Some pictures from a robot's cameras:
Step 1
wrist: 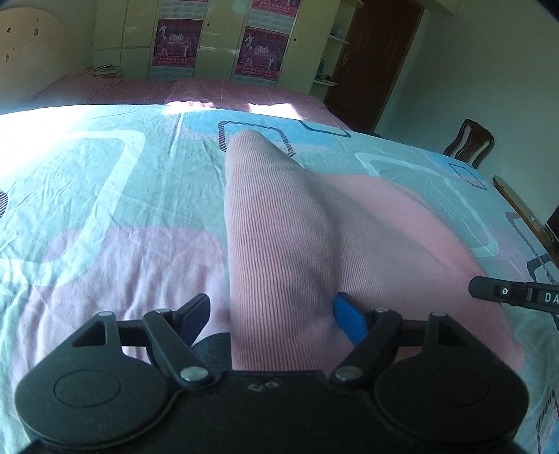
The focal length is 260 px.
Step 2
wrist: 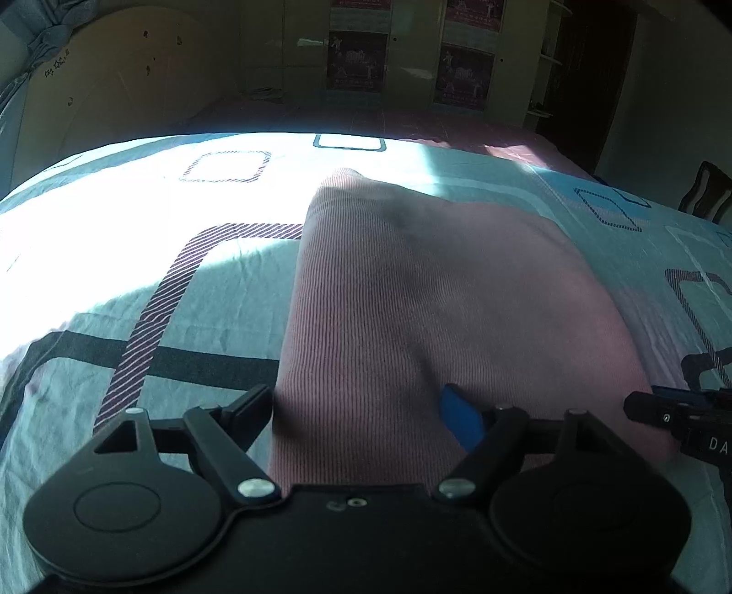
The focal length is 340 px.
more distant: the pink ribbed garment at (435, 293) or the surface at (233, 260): The surface at (233, 260).
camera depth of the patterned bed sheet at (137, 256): 249 millimetres.
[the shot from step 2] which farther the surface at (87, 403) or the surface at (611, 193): The surface at (611, 193).
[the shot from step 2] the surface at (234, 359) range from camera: 193 millimetres.
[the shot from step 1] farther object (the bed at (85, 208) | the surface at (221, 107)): The surface at (221, 107).
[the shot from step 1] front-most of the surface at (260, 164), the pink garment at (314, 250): The pink garment at (314, 250).
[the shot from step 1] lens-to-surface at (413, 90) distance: 2587 millimetres.
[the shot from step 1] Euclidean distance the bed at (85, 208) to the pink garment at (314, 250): 204 millimetres.
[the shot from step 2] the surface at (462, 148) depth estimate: 1195 millimetres.
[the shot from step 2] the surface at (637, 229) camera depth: 396 millimetres.
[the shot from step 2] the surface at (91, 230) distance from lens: 271 millimetres.
